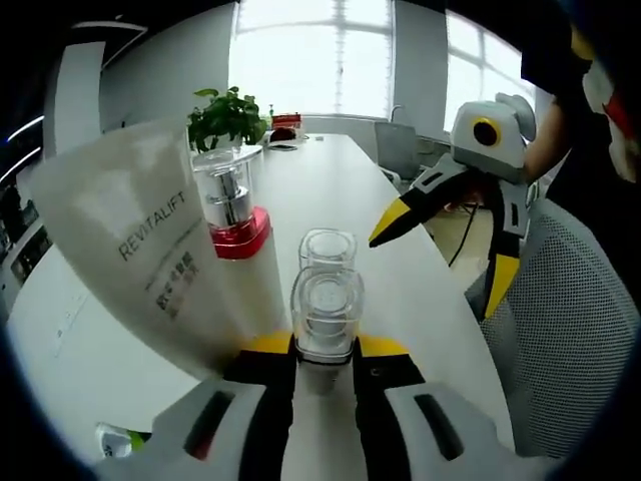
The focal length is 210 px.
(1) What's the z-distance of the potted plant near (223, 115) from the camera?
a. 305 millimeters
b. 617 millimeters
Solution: b
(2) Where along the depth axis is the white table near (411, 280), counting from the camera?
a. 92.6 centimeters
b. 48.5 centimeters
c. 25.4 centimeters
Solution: c
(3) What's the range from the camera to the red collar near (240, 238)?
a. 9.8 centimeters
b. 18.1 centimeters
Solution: a
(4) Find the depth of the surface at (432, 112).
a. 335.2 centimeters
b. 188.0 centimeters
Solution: b
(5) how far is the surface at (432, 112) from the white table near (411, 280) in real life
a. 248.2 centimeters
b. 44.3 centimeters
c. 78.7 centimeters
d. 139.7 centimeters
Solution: a
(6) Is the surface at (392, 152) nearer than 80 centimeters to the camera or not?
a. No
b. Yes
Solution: a
